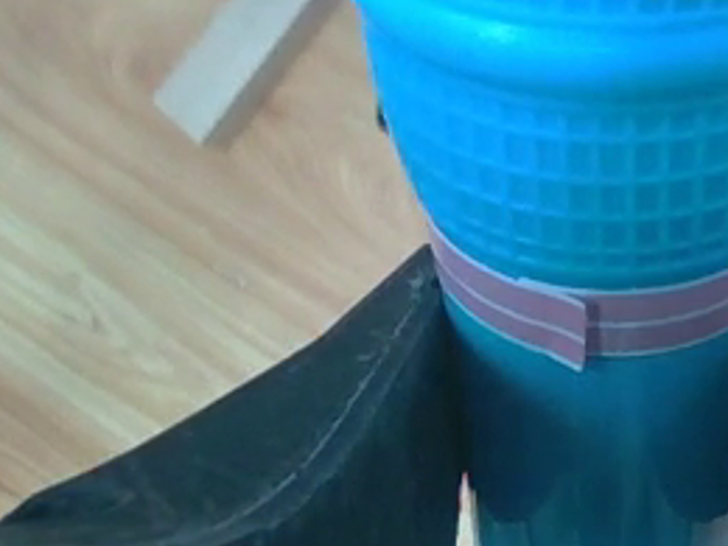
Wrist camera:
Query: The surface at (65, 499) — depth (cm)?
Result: 8.1
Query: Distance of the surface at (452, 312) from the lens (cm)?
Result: 11.4
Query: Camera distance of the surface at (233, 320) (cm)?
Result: 41.2
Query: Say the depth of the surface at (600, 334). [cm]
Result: 10.2
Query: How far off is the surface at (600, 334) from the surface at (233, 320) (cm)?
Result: 31.6
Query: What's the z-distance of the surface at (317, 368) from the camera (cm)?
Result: 10.7
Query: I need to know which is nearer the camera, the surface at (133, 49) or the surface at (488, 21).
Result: surface at (488, 21)
